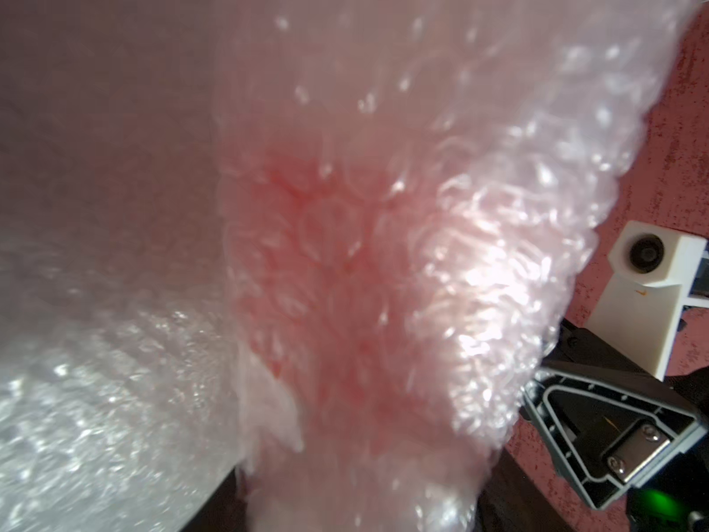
| pixel (674, 450) depth | 0.119 meters. |
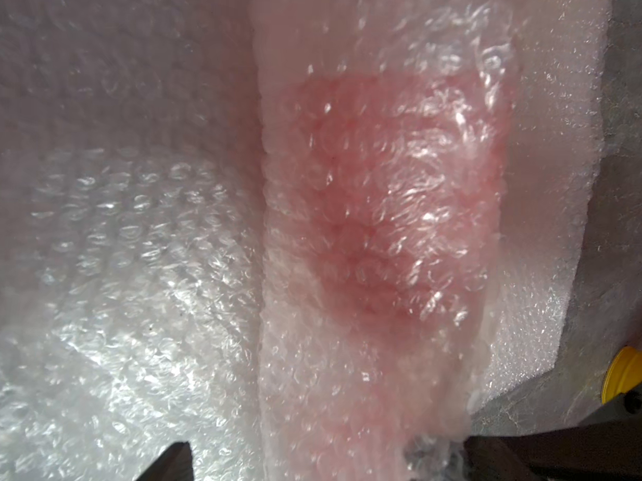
| pixel (170, 48) depth | 0.139 meters. |
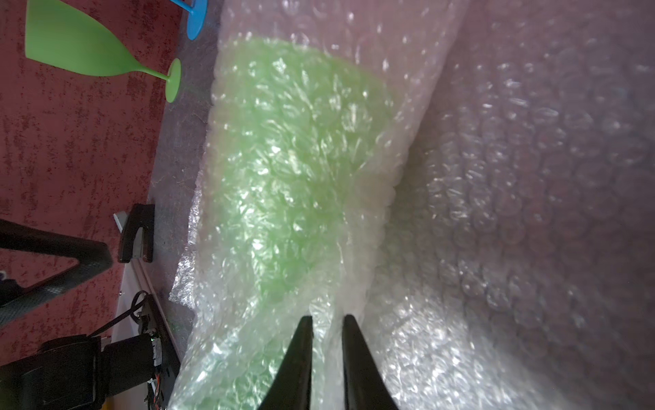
| pixel (411, 222) depth | 0.130 meters. |
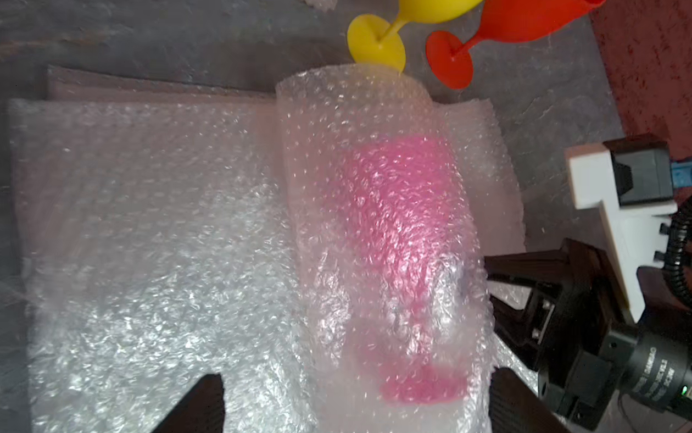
| pixel (82, 37) depth | 0.270 meters. |
